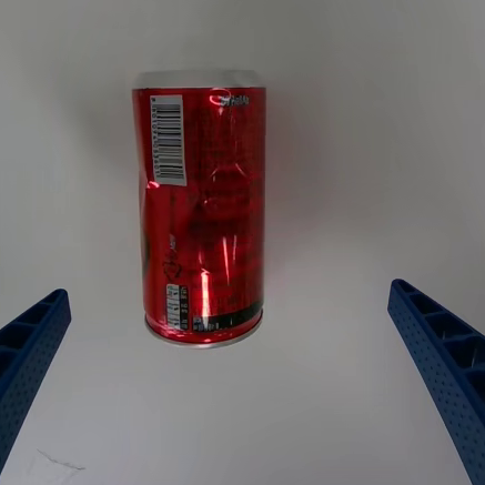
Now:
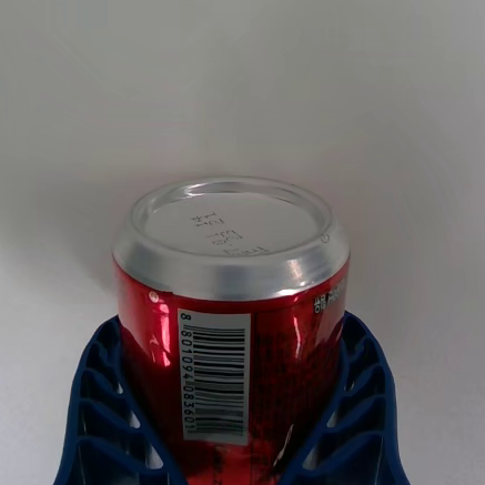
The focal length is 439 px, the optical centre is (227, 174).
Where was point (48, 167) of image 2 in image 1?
[126, 95]
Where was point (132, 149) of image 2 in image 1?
[175, 78]
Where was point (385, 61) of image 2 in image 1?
[327, 4]
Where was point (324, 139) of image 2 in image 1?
[294, 60]
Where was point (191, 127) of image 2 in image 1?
[210, 60]
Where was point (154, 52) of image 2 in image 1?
[186, 16]
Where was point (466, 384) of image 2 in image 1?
[426, 250]
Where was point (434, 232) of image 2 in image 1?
[379, 122]
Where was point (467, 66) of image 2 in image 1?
[383, 1]
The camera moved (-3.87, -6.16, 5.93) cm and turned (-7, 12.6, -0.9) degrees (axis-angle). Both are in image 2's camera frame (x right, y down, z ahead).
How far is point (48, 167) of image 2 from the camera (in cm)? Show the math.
In image 1: (126, 95)
Lens distortion: small
Without the rotation = (126, 95) rotated by (7, -12.6, 0.9) degrees = (14, 26)
Parallax in y = 26 − 167 = -141 px
Pixels from centre = 26 − 174 = -148 px
Depth = (focal length × move down − pixels from centre × move ahead) ÷ parallax = (439 × (-6.16) − (-148) × 5.93) ÷ (-141) = (-2704.24 − (-877.64)) ÷ (-141) = -1826.6 ÷ (-141) = 13.0 cm
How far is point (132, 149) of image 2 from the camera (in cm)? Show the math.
In image 1: (175, 78)
Lens distortion: small
Without the rotation = (175, 78) rotated by (7, -12.6, 0.9) degrees = (71, 11)
Parallax in y = 11 − 149 = -138 px
Pixels from centre = 11 − 174 = -163 px
Depth = (focal length × move down − pixels from centre × move ahead) ÷ parallax = (439 × (-6.16) − (-163) × 5.93) ÷ (-138) = (-2704.24 − (-966.59)) ÷ (-138) = -1737.65 ÷ (-138) = 12.6 cm
